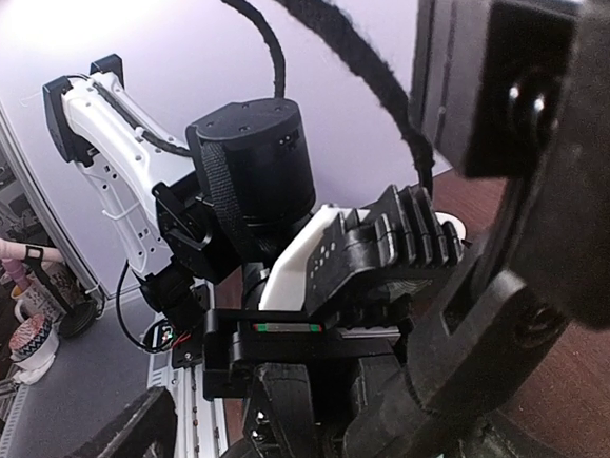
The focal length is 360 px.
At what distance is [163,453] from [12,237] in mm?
1388

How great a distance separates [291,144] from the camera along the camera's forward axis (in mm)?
172

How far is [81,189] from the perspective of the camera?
0.642m

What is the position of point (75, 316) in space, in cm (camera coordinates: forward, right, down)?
(69.5, -53.1, 20.6)

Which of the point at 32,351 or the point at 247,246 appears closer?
the point at 247,246

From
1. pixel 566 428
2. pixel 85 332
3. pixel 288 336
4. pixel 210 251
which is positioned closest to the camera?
pixel 288 336

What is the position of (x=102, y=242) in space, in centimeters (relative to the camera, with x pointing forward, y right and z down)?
(70.2, -44.5, 3.2)

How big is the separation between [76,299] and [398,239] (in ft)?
2.898

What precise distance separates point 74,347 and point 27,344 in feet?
0.354

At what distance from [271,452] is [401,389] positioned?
0.103 m

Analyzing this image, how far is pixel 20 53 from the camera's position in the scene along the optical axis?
48.3 centimetres

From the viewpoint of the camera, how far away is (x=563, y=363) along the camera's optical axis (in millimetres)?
316

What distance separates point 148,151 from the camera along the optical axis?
0.267m

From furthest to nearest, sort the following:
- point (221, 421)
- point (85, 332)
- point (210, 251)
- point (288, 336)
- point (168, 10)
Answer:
1. point (85, 332)
2. point (168, 10)
3. point (221, 421)
4. point (210, 251)
5. point (288, 336)

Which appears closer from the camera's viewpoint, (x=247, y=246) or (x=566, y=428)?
(x=247, y=246)

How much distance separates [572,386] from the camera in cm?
28.9

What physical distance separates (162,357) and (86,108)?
1.372ft

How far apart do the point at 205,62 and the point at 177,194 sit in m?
0.468

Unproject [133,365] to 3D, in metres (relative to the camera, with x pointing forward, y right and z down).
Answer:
(0.539, -0.295, 0.238)

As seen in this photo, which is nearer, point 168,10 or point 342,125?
point 168,10

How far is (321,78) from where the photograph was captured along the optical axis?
0.674 m

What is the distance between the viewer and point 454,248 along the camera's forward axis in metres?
0.091

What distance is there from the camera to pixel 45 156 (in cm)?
58.9
